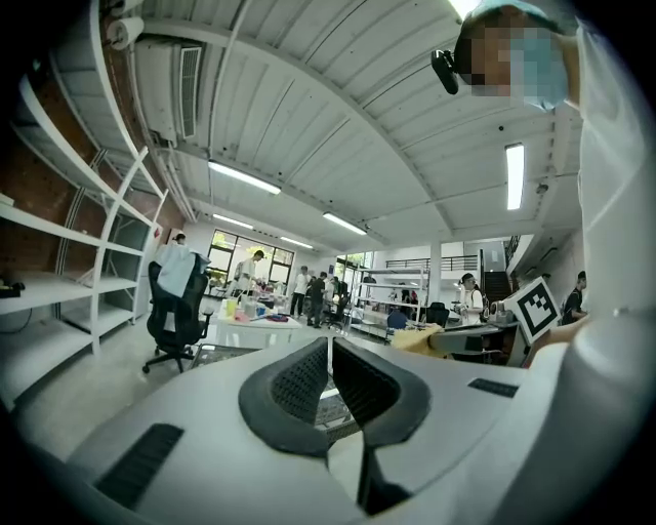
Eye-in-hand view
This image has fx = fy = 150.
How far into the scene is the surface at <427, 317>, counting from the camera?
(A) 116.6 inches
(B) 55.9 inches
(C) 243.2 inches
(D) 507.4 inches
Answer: A
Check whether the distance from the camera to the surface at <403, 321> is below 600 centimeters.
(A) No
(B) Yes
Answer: B
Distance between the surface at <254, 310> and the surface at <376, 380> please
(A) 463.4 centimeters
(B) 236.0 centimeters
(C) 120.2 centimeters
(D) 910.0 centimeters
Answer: C
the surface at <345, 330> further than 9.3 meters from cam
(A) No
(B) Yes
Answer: A
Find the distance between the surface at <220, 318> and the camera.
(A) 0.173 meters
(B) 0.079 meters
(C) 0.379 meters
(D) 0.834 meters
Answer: D
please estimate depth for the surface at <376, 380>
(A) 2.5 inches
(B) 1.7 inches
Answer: A
